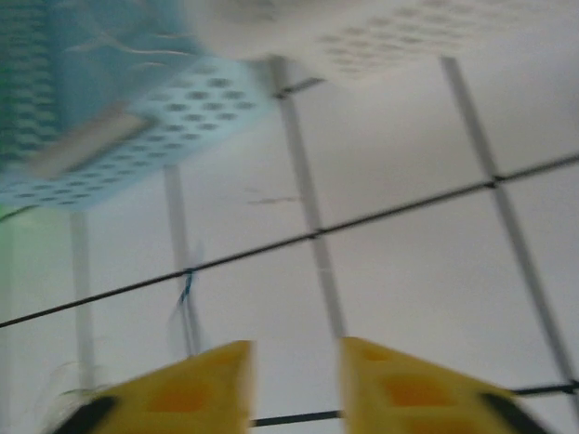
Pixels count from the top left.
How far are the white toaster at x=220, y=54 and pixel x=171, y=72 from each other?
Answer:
I can't find the white toaster in this picture.
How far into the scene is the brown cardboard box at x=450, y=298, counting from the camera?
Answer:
I can't see the brown cardboard box here.
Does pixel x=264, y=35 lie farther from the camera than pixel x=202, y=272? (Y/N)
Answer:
N
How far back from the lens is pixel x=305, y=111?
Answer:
roughly 24.1 centimetres
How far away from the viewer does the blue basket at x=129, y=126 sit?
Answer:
roughly 19.6 centimetres
